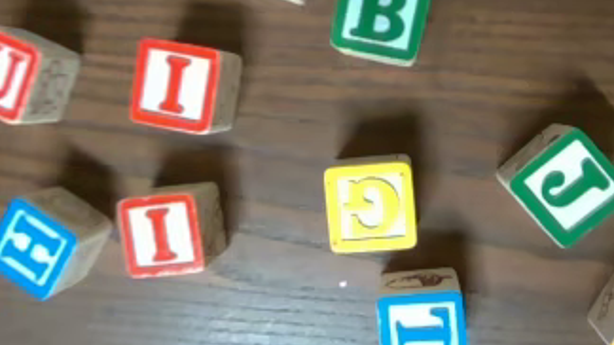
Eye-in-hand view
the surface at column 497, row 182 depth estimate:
23.4 centimeters
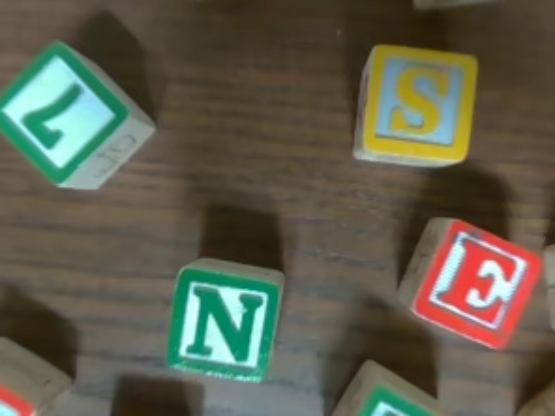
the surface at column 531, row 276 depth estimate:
17.0 centimeters
